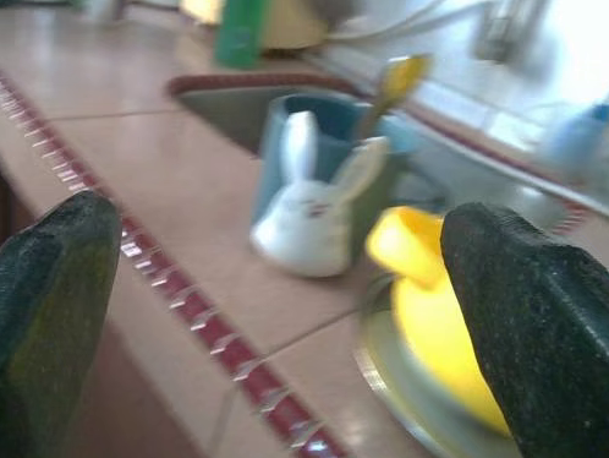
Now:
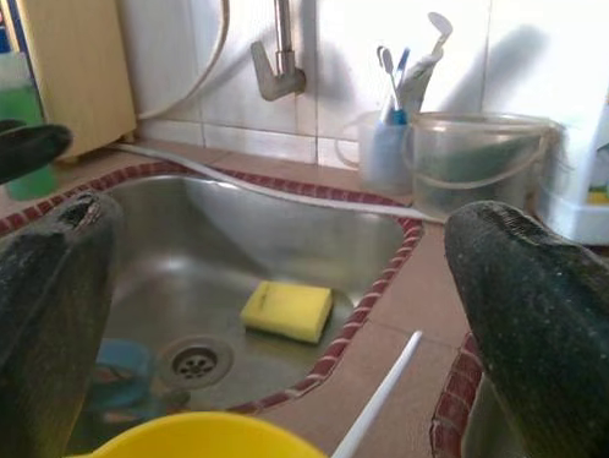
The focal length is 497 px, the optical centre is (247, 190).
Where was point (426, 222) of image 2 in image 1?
[592, 211]
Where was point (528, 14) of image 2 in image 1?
out of view
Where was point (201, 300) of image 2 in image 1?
hidden
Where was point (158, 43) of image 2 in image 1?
out of view
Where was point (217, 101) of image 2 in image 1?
[410, 45]
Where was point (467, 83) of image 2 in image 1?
out of view
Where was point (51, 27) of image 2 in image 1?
out of view
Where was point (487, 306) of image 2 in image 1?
on the gripper
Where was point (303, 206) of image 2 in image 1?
[467, 161]
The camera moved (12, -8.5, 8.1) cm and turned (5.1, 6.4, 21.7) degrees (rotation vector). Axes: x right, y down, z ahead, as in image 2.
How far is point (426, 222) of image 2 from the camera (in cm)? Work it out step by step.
Same point in image 1: (592, 211)
Lens distortion: small
With the camera's turn undone = (592, 211) rotated by (-5.1, -6.4, -21.7) degrees = (508, 141)
Parallax in x = 508 − 426 = 82 px
Pixels from centre = 508 − 247 = 261 px
Depth = (focal length × move right − pixels from centre × move ahead) / parallax = (497 × 12 − 261 × 8.1) / 82 = (5964 − 2114.1) / 82 = 3849.9 / 82 = 47.0 cm
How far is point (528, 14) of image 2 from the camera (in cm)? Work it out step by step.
Same point in image 1: out of view, so can't triangulate
Estimated depth ≈ 45.5 cm
